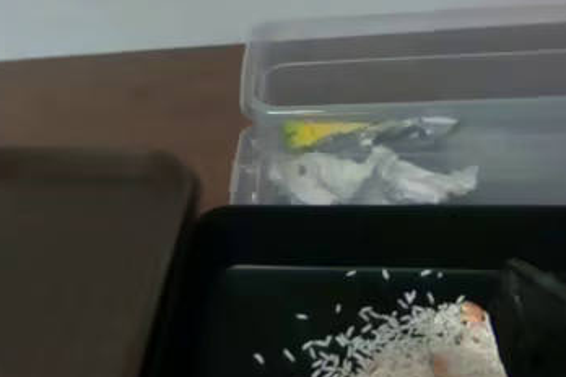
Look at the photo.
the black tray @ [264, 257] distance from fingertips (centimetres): 23
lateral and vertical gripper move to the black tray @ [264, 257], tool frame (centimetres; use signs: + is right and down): [2, 14]
